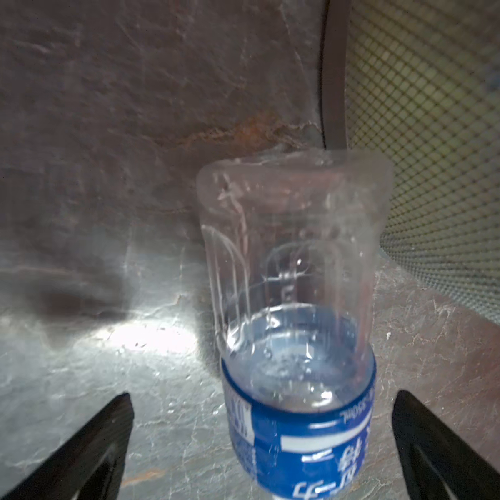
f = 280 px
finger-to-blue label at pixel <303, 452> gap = 0.020 metres.
